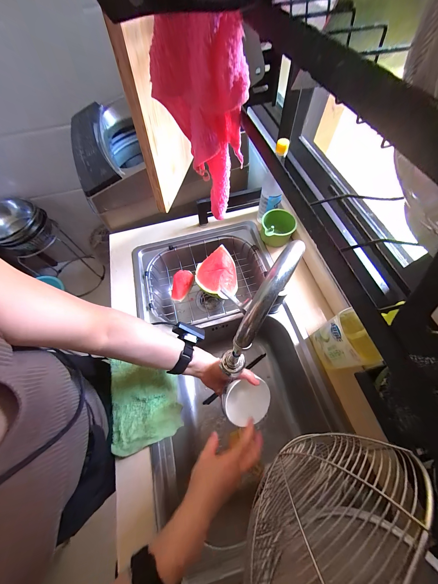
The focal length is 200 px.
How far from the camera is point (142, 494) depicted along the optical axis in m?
0.394

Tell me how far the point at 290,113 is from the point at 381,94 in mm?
187

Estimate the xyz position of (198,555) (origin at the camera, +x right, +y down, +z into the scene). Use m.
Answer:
(-0.037, 0.473, 0.361)

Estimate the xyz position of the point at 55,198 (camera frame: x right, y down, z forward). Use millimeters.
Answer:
(-1104, -631, 1354)

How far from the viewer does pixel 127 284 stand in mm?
648

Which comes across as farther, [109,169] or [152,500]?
[109,169]

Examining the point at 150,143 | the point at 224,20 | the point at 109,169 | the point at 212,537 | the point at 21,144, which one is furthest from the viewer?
the point at 21,144

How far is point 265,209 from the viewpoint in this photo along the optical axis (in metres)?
0.652

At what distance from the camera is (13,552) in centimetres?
16.5

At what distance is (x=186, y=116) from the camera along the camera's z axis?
0.187 meters

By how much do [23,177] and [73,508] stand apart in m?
1.712

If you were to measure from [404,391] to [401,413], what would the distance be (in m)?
0.026

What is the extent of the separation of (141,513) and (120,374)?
10.20 inches

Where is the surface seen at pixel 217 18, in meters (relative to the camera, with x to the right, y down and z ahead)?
(-0.001, -0.167, 0.123)

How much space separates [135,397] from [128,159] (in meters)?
1.018

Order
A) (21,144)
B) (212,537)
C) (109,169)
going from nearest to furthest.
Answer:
(212,537) → (109,169) → (21,144)

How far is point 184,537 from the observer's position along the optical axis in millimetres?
281

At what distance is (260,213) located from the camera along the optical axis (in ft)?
2.243

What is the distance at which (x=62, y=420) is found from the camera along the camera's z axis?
0.249 m

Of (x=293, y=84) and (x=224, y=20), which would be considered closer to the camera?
(x=224, y=20)

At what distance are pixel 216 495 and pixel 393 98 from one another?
77.2 centimetres

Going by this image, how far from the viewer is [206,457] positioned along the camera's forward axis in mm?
361

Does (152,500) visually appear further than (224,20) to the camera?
Yes
